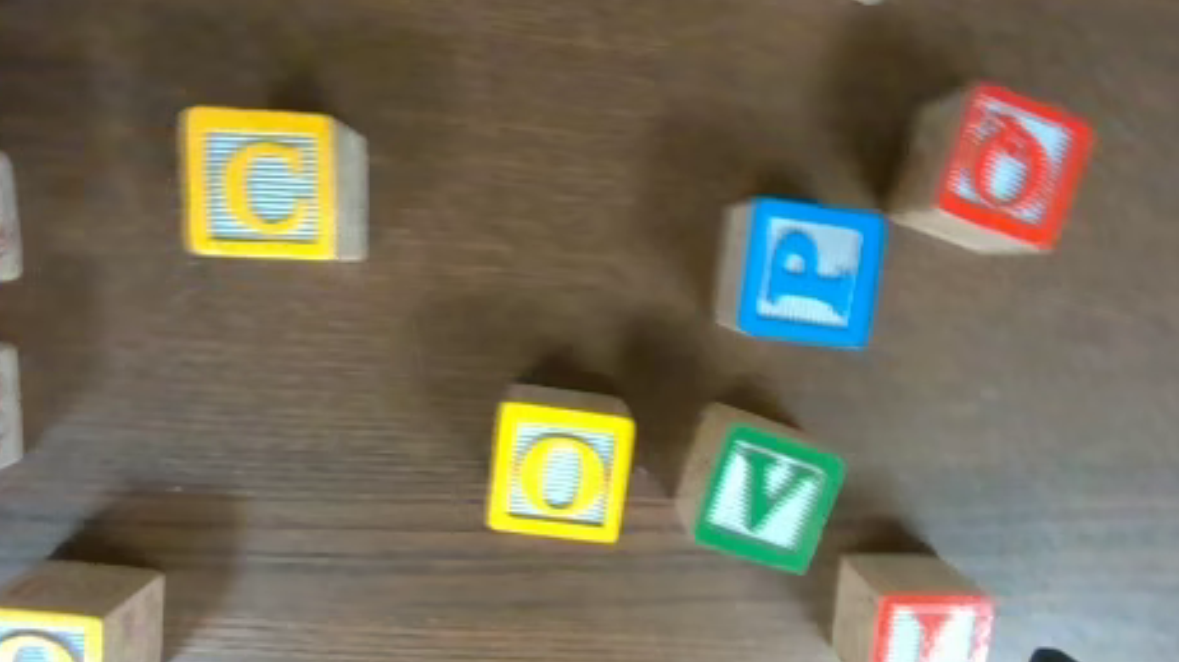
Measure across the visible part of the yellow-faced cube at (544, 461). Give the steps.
Actual size ≈ 3.1 cm
Endpoints: (495, 456), (629, 472)
Size in the image = √((629 - 495)² + (472 - 456)²) = 135 px
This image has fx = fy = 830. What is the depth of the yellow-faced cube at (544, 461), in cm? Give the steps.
Distance from the camera = focal length · actual size / size in the image = 830 · 3.1 / 135 = 19.1 cm
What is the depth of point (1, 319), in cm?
20.0
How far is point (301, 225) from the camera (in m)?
0.17
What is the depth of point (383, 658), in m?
0.23
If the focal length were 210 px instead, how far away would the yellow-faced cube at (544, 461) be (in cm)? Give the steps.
Distance from the camera = focal length · actual size / size in the image = 210 · 3.1 / 135 = 4.8 cm
